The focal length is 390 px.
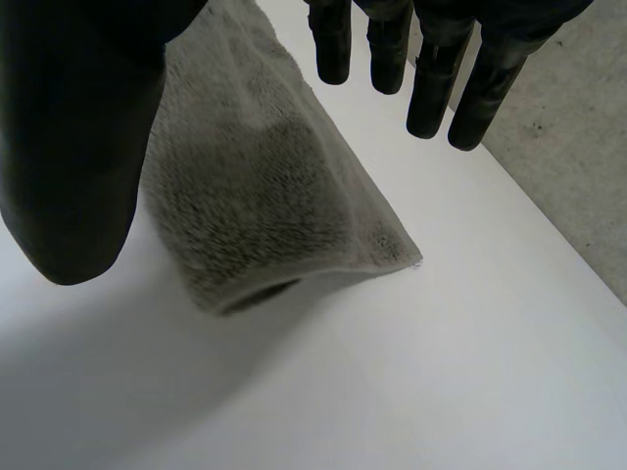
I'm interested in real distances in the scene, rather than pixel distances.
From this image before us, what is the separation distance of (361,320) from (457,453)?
0.133 m

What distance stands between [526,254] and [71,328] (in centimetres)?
53.4

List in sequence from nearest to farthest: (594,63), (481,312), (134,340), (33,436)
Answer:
(33,436), (134,340), (481,312), (594,63)

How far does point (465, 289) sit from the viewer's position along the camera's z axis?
435 mm

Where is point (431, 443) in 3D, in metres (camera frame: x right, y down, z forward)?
(0.100, 0.175, 0.316)

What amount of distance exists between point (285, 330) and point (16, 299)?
0.611 ft

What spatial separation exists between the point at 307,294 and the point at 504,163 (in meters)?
0.468

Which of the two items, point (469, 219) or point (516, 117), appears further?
point (516, 117)

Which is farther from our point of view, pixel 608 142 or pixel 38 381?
pixel 608 142

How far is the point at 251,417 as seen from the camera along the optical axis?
0.272 m

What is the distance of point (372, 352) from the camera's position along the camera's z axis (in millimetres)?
339

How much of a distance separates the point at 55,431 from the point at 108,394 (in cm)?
3.1

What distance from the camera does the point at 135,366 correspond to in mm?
256

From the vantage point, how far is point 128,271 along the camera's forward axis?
283 mm

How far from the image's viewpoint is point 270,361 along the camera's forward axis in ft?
0.974

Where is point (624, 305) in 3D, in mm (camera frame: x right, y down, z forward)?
(478, 111, 581)

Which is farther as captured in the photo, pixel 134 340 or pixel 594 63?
pixel 594 63

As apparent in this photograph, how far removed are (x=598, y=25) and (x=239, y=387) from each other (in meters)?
0.641

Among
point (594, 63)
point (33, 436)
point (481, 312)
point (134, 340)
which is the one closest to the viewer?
point (33, 436)

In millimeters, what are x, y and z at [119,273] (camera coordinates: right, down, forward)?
(-139, 31, 280)

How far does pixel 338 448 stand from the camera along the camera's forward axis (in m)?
0.285

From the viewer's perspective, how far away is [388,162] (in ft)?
1.606

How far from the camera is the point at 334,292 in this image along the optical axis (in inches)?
13.95
